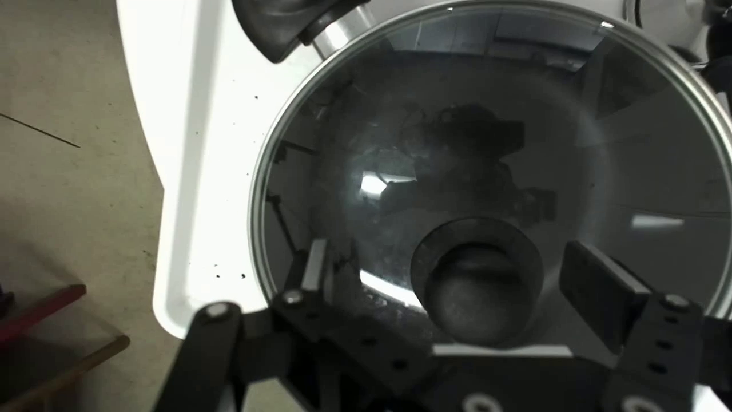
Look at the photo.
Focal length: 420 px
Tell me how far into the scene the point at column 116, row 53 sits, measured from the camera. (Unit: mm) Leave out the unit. 1404
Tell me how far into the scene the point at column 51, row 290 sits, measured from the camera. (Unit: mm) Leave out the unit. 1773
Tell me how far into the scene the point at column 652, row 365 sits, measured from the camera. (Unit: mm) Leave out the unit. 85
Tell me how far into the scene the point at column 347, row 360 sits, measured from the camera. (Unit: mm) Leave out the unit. 88
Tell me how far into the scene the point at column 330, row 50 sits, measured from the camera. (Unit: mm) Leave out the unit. 214
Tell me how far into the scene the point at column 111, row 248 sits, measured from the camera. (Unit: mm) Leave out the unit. 1654
